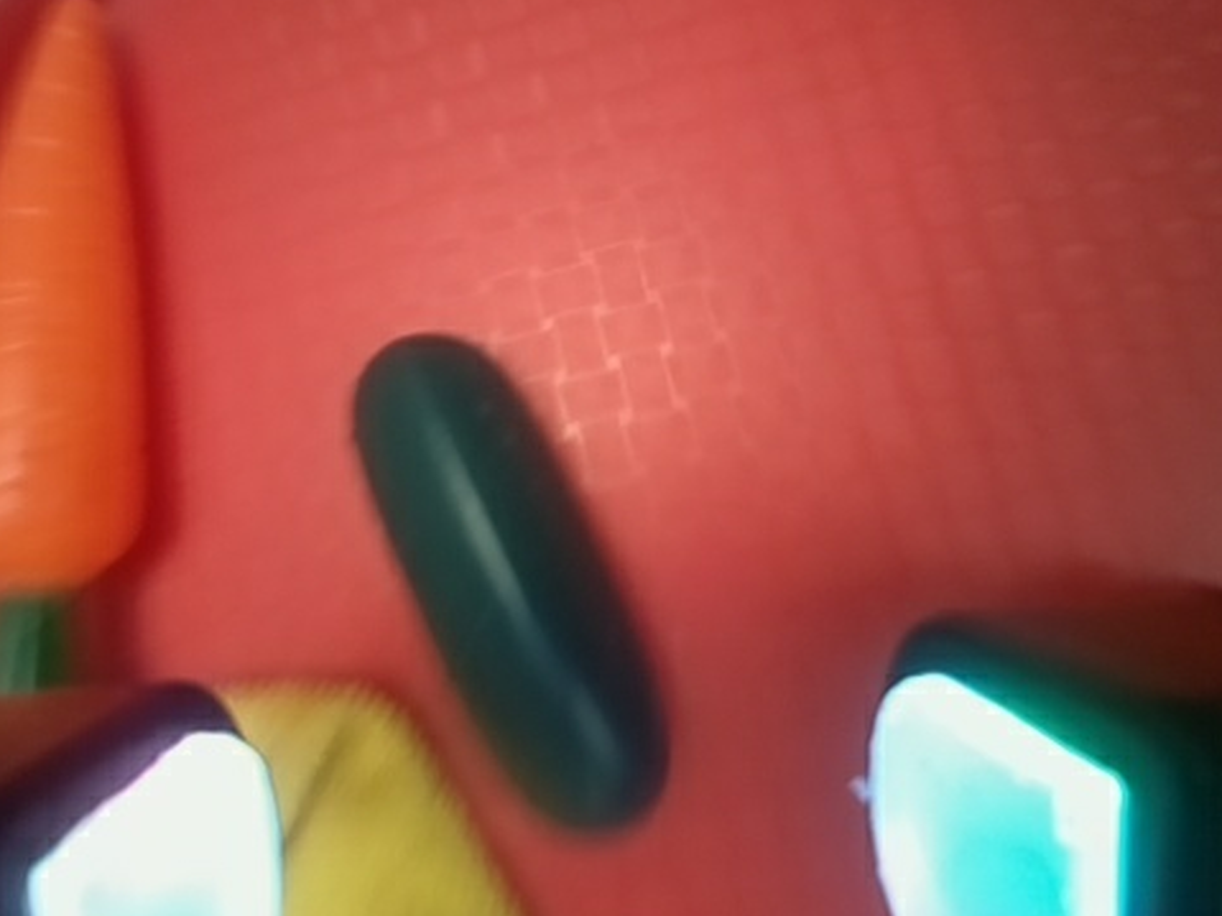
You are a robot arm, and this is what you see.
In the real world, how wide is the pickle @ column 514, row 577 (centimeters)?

2.5

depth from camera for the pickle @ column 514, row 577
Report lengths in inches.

4.3

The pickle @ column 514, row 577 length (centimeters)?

7.2

